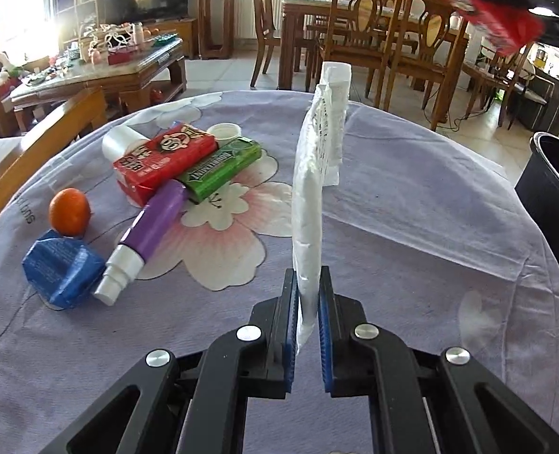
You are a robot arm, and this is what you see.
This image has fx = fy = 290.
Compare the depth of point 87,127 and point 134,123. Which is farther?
Point 87,127 lies farther out.

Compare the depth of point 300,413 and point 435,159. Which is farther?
Point 435,159 lies farther out.

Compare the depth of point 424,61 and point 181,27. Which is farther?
Point 181,27 lies farther out.

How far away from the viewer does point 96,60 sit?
Depth: 147.4 centimetres.

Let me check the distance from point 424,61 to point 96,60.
~223.4 centimetres

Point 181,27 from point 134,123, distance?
~303.8 centimetres

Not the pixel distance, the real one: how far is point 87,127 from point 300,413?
I'd say 113.8 centimetres.

